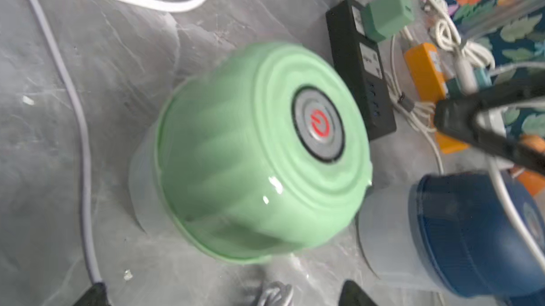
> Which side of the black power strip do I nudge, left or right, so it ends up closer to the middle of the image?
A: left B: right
B
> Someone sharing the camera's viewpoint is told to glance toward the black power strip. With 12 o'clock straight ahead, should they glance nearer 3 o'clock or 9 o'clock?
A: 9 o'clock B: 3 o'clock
B
